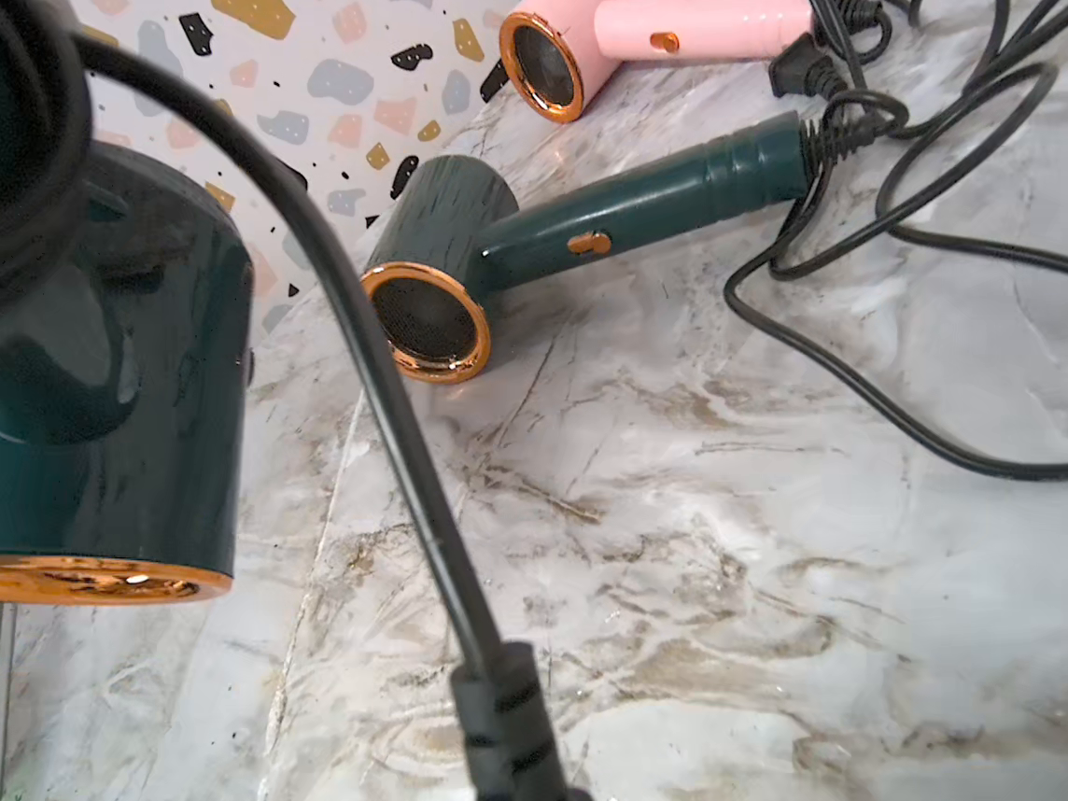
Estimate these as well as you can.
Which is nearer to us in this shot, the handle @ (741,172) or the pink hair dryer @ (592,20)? handle
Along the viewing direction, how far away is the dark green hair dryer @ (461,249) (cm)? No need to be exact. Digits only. 32
